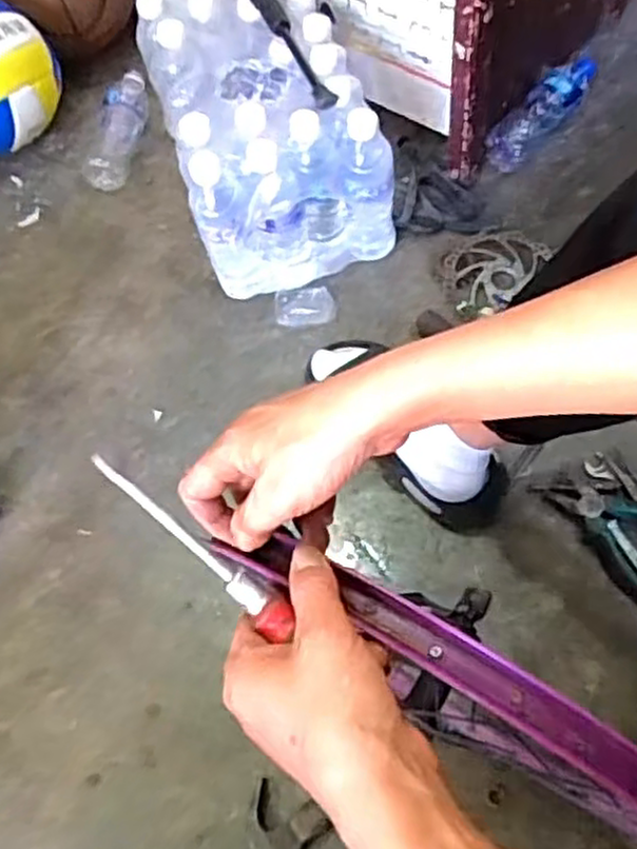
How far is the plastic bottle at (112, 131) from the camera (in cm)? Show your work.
Edges: (137, 71), (100, 190)
Physical size ≈ 18.5 cm
Size in the image = √((137 − 100)² + (190 − 71)²) = 125 px
Focal length ≈ 780 px
Distance from the camera = focal length × physical size / size in the image = 780 × 18.5 / 125 = 115.4 cm
